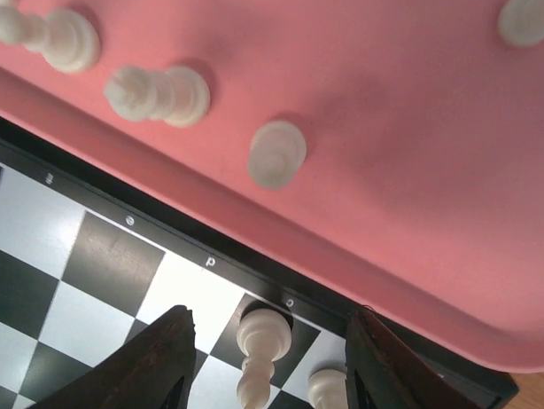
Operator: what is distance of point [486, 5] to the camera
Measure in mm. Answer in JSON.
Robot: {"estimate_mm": 106}
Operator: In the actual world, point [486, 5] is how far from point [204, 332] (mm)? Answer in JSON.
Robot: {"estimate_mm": 145}
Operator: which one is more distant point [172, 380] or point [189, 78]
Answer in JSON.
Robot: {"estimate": "point [189, 78]"}
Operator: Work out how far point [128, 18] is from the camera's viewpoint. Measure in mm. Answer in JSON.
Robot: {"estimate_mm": 115}
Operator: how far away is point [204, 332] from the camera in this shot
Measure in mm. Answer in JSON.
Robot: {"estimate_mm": 131}
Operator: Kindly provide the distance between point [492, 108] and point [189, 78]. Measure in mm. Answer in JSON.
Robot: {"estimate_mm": 100}
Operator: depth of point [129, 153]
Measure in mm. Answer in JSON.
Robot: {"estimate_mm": 123}
